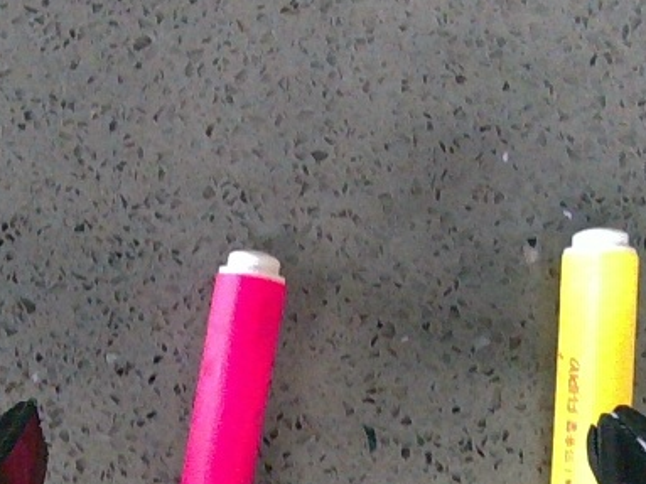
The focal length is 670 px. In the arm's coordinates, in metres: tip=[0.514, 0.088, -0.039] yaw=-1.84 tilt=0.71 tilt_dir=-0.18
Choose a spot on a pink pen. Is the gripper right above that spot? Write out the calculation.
Pink pen: at (248, 287)
Where the gripper would land: (302, 415)
Offset right in the image: about -0.012 m
Offset up in the image: about 0.028 m
Image right, in the arm's axes = (cos(yaw), sin(yaw)) = (cos(-1.84), sin(-1.84)) = (-0.266, -0.964)
Image up, in the arm's axes = (-sin(yaw), cos(yaw)) = (0.964, -0.266)
Move = offset right * image right + offset up * image up = -0.012 * (-0.266, -0.964) + 0.028 * (0.964, -0.266) = (0.030, 0.004) m
Goal = tip + move = (0.514, 0.088) + (0.030, 0.004) = (0.544, 0.092) m
Length of the move = sqrt(0.030^2 + 0.004^2) = 0.030 m
Lined up (within 0.02 m)? 0.030 >= 0.02, so no
